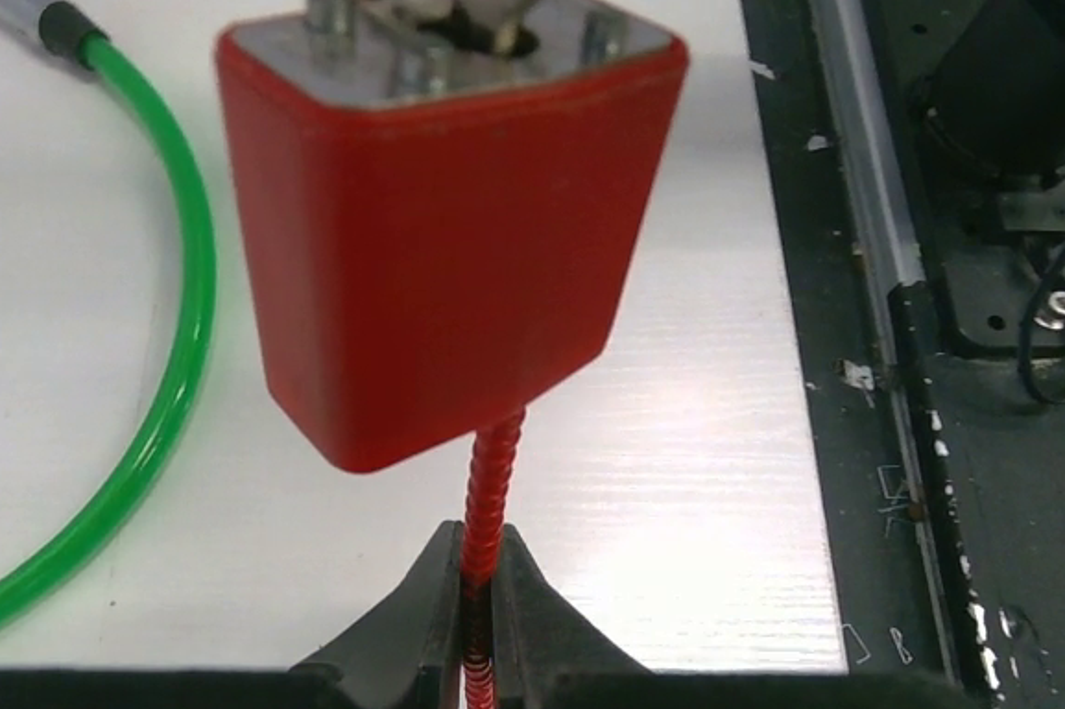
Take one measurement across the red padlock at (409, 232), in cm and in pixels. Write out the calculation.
Real span ≈ 4.1 cm
Endpoints: (244, 232), (637, 232)
Span in the image = 637 - 244 = 393 px
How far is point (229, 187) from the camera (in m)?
0.28
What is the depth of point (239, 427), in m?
0.25
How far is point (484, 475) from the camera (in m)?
0.10
